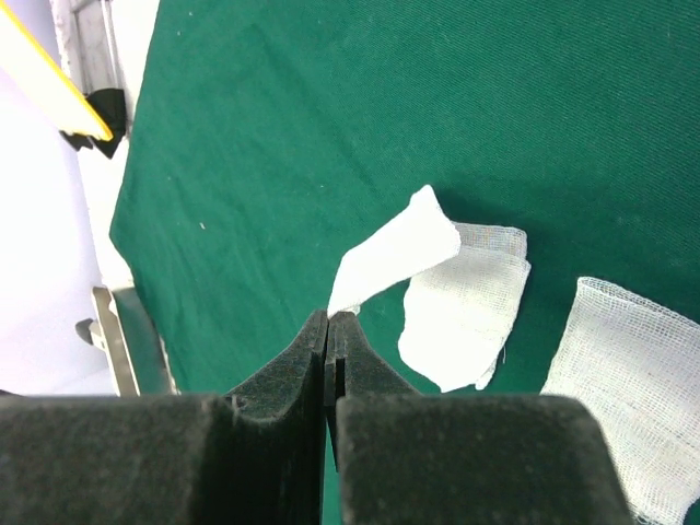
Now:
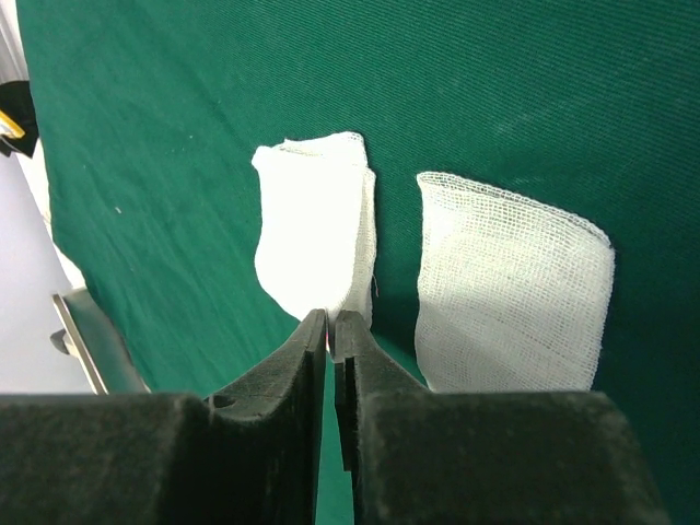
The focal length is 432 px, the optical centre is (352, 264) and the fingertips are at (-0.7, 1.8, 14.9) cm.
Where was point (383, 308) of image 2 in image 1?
[506, 373]
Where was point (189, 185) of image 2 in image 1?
[305, 225]
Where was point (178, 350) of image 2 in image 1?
[233, 363]
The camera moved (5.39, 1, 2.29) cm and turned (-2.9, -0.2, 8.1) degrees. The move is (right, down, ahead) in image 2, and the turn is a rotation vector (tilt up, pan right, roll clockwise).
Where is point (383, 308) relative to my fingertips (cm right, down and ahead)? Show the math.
Match in image 1: (506, 373)
Lens distortion: small
Corrected for the turn = (506, 373) rotated by (2.9, 0.2, -8.1) degrees = (518, 328)
Shift in x = 518 - 383 = 135 px
Pixels from centre = 518 - 352 = 166 px
Depth = (focal length · move right - pixels from centre · move ahead) / shift = (432 · 5.39 - 166 · 2.29) / 135 = (2328.48 - 380.14) / 135 = 1948.34 / 135 = 14.4 cm
Right of the camera = (x - centre x) · depth / focal length = (383 - 352) · 14.4 / 432 = 1.0 cm
Down from the camera = (y - centre y) · depth / focal length = (308 - 264) · 14.4 / 432 = 1.5 cm
Offset = (right, down, depth) - fingertips = (1.0, 1.5, 14.4) - (-0.7, 1.8, 14.9) = (1.7, -0.3, -0.5) cm
Between the fingers? yes
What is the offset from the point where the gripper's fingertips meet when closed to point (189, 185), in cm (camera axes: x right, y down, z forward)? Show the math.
Match in image 1: (305, 225)
Lens distortion: small
Corrected for the turn = (305, 225) rotated by (2.9, 0.2, -8.1) degrees = (300, 210)
Shift in x = 300 - 189 = 111 px
Pixels from centre = 300 - 352 = -52 px
Depth = (focal length · move right - pixels from centre · move ahead) / shift = (432 · 5.39 - (-52) · 2.29) / 111 = (2328.48 - (-119.08)) / 111 = 2447.56 / 111 = 22.1 cm
Right of the camera = (x - centre x) · depth / focal length = (189 - 352) · 22.1 / 432 = -8.3 cm
Down from the camera = (y - centre y) · depth / focal length = (185 - 264) · 22.1 / 432 = -4.0 cm
Offset = (right, down, depth) - fingertips = (-8.3, -4.0, 22.1) - (-0.7, 1.8, 14.9) = (-7.6, -5.8, 7.2) cm
Between the fingers? no
